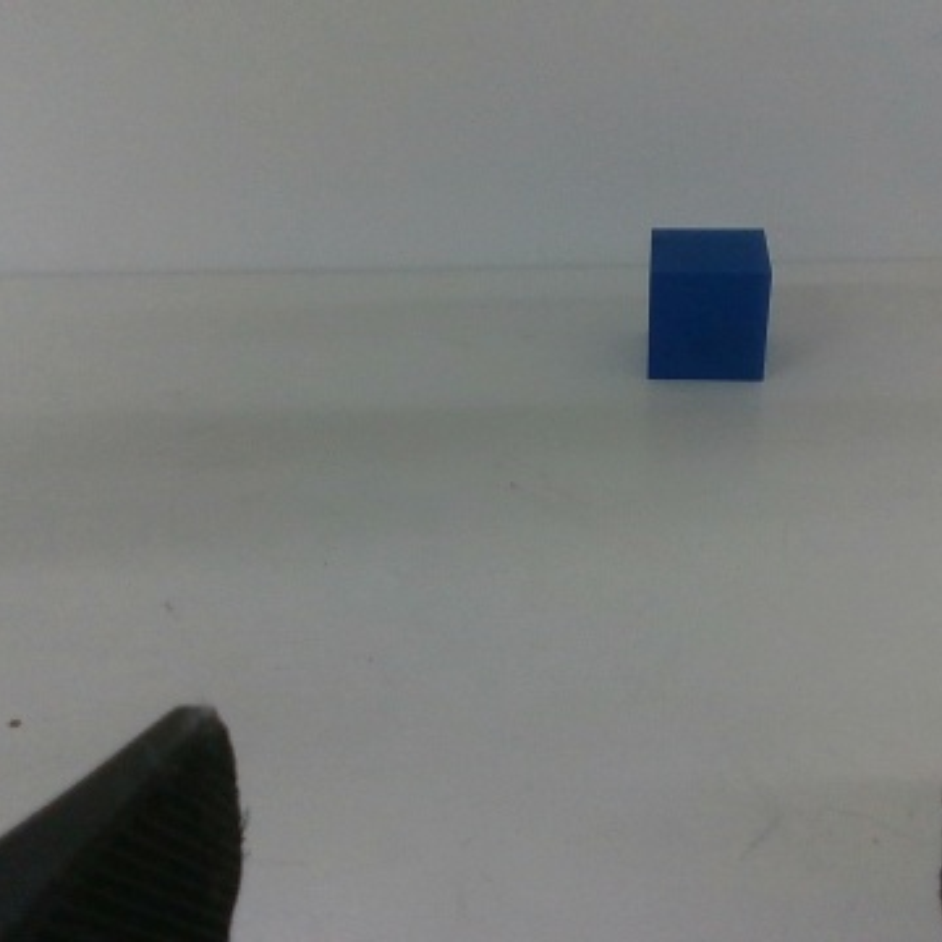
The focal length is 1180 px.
Is the blue cube within 1in of the gripper's line of approach?

no

how far ahead of the gripper tips is the blue cube along its axis
I need it in inches. Roughly is fine. Leave out the unit.

16

